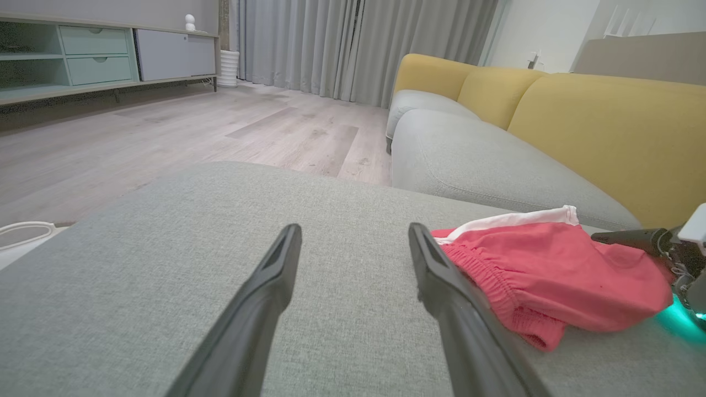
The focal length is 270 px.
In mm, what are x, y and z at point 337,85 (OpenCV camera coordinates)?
(-198, -1589, 3411)

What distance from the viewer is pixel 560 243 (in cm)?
29.5

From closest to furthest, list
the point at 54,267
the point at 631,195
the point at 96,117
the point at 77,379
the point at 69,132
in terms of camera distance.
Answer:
the point at 77,379 → the point at 54,267 → the point at 631,195 → the point at 69,132 → the point at 96,117

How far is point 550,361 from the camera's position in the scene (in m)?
0.190

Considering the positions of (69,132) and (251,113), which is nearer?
(69,132)

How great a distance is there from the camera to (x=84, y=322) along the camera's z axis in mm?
167

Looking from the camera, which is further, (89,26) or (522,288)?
(89,26)

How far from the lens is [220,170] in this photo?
403mm

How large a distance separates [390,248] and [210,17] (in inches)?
133.86

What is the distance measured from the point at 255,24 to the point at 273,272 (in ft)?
13.113

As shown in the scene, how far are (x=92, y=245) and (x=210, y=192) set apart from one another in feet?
0.413

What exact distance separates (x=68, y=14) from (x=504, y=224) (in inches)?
97.32

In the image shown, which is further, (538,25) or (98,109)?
(538,25)

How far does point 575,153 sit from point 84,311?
1.283m

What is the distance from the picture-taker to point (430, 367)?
0.575 feet

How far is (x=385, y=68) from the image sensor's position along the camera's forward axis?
3288mm

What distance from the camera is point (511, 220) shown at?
0.294 metres

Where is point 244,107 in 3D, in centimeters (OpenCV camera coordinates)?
(-90.7, -86.4, 224.4)

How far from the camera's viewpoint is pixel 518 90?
1476 mm

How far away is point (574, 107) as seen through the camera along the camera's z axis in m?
1.010

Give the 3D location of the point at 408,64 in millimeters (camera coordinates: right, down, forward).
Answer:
(535, -1400, 2552)

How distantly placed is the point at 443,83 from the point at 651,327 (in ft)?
8.805

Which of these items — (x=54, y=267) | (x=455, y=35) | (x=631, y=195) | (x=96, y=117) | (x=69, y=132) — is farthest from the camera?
(x=455, y=35)
